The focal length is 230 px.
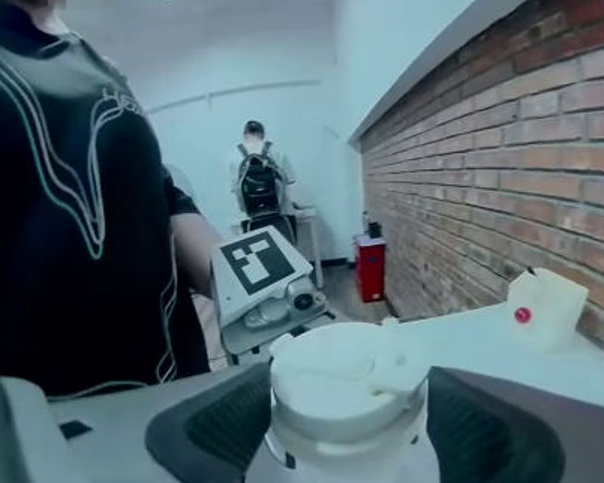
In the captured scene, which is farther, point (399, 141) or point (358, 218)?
point (358, 218)

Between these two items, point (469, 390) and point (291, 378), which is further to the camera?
point (291, 378)

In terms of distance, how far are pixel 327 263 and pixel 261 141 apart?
1437 millimetres

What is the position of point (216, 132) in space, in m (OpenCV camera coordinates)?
(-0.914, -1.115, 2.247)

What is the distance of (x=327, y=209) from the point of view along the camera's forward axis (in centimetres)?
235.2

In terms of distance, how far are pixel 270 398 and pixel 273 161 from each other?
1.593 m

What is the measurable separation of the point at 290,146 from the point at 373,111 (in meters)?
1.256

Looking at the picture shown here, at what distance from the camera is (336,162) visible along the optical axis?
2.237 m

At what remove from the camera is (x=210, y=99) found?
2.168 metres

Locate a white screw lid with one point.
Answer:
[348,387]

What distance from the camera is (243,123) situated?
2215 mm

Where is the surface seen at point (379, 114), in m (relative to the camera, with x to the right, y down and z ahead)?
(0.434, -0.762, 1.191)

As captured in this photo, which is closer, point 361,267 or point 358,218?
point 361,267

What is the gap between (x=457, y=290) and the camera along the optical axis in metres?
0.669

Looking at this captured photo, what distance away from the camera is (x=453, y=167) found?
2.094 ft

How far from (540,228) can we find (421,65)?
24.65 inches

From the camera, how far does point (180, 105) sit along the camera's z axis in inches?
86.06

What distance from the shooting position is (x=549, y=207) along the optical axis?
28.9 centimetres
